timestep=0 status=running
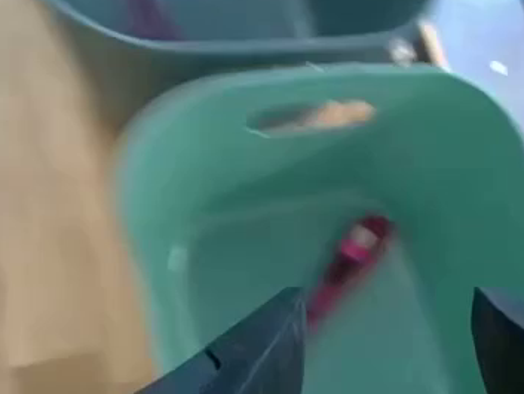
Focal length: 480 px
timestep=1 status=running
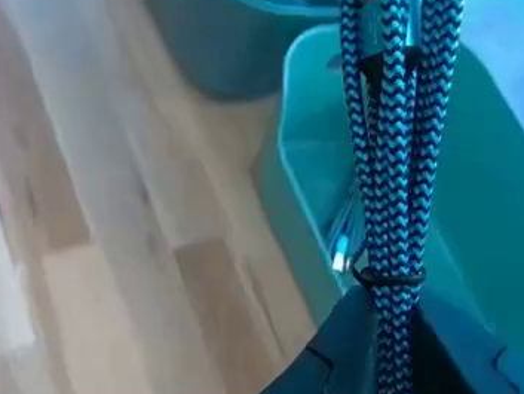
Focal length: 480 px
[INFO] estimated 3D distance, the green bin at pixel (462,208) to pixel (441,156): 4.9 cm
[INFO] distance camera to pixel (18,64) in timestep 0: 29.9 cm
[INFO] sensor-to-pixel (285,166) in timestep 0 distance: 25.6 cm
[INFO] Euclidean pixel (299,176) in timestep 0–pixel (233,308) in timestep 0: 8.2 cm
